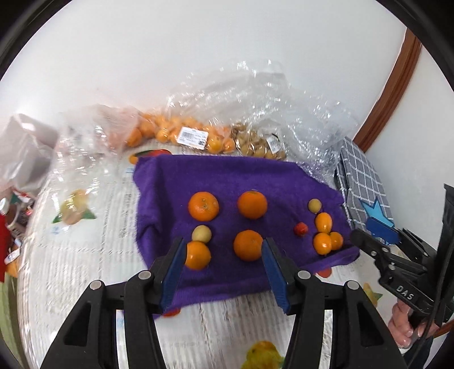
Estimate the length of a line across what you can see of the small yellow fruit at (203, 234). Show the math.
True span ≈ 2.4 cm
Edge pixels: (192, 231), (211, 236)
Span in pixels = √((211 − 192)² + (236 − 231)²) = 20 px
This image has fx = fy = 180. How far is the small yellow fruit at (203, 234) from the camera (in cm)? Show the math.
Distance from the camera = focal length × true span ÷ span in pixels = 180 × 2.4 ÷ 20 = 21.6 cm
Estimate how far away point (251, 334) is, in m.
0.16
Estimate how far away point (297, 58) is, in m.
0.30
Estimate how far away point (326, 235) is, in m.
0.24
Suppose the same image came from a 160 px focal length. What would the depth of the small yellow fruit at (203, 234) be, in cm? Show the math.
Distance from the camera = focal length × true span ÷ span in pixels = 160 × 2.4 ÷ 20 = 19.2 cm
